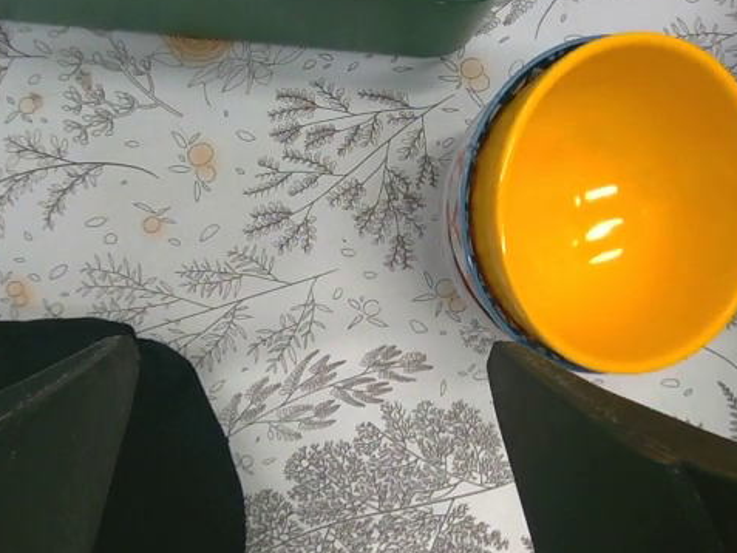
Tell me whether the round orange-yellow ceramic bowl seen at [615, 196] sits left of the fingers. Return JSON.
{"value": false}
Would the hand remain short of the round orange-yellow ceramic bowl following a 16 cm forward move along its axis? Return JSON.
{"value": false}
